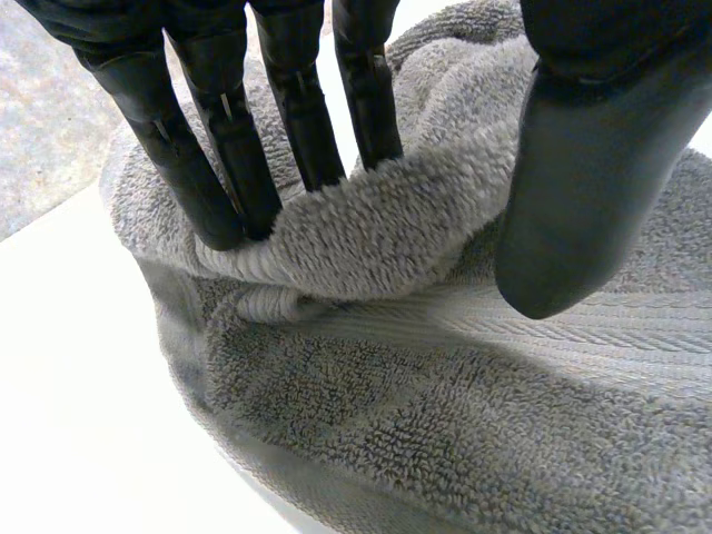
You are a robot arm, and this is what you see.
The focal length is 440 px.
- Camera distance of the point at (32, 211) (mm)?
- 610 mm from the camera.
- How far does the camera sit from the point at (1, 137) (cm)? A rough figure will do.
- I'd estimate 57 cm.
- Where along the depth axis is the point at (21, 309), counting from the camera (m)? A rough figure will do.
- It's roughly 0.47 m from the lens.
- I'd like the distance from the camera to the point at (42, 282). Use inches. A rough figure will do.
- 20 in or so.
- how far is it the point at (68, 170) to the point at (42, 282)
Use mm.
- 210 mm or so.
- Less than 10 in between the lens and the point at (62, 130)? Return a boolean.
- False
